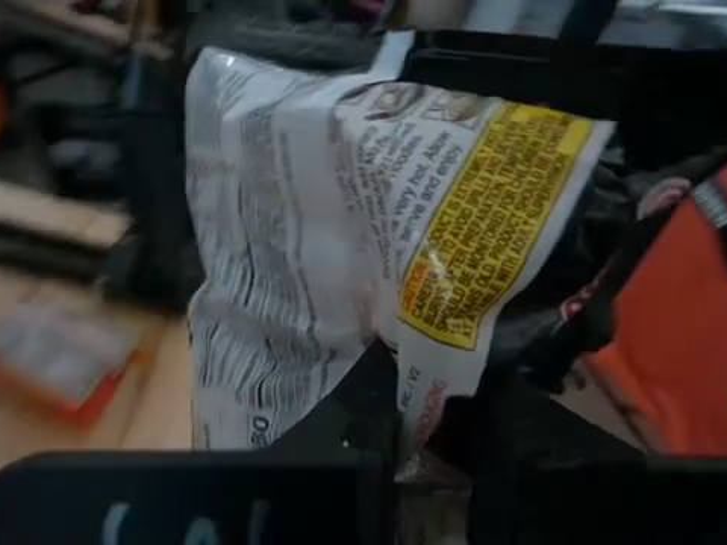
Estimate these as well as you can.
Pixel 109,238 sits 69.6 centimetres from the camera.
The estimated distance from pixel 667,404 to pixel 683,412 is 11.7 centimetres.
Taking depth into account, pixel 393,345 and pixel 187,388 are 49.1 centimetres apart.
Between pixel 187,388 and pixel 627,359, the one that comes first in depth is pixel 187,388.
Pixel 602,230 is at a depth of 8.6 centimetres.
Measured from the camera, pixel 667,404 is 269.6 centimetres away.
